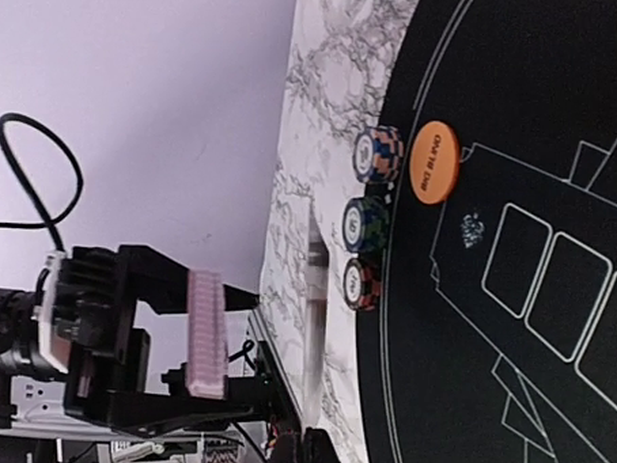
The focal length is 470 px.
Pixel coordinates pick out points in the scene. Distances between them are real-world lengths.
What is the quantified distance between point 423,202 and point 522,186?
88mm

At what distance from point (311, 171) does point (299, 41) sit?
187mm

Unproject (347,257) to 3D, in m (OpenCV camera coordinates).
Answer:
(0.033, 0.022, 0.399)

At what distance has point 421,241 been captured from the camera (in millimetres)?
282

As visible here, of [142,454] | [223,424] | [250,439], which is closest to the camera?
[223,424]

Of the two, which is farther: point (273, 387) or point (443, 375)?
point (273, 387)

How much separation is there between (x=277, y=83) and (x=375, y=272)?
41.4 centimetres

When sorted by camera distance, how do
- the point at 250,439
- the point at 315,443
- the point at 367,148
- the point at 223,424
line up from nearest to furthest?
the point at 315,443 → the point at 367,148 → the point at 223,424 → the point at 250,439

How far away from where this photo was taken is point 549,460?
6.58 inches

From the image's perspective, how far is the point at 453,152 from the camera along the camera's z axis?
9.72 inches

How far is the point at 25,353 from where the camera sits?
23.7cm

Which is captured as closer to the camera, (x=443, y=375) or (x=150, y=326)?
(x=443, y=375)

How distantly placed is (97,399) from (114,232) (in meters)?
0.514

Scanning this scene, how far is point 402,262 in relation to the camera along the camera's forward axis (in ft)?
0.994

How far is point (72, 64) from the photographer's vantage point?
575 mm

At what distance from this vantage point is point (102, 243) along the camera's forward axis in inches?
27.55

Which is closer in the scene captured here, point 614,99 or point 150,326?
point 614,99

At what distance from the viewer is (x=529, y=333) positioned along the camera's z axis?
191 mm

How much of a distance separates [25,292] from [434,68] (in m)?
0.292

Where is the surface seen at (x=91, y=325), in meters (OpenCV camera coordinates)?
(-0.088, 0.039, 0.174)

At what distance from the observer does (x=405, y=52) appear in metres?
0.303

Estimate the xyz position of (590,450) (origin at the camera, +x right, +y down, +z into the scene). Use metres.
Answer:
(0.111, 0.087, 0.148)

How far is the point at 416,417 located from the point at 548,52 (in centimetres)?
22.1
